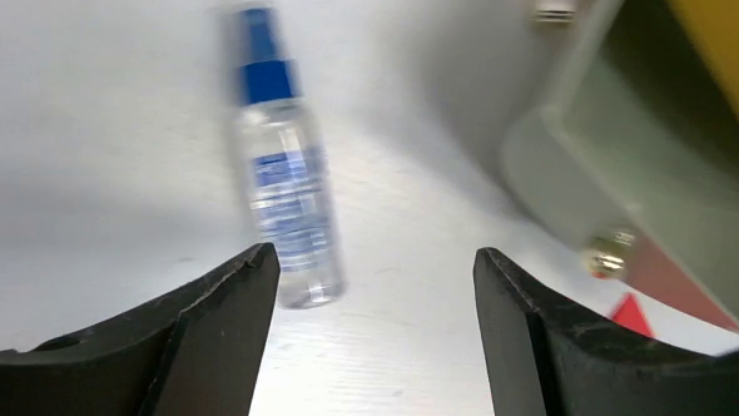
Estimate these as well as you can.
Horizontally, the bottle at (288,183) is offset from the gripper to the left.
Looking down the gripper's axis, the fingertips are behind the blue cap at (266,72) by 8.8 centimetres.
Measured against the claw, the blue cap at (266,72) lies left.
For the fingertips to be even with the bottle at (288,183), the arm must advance 5.6 centimetres.
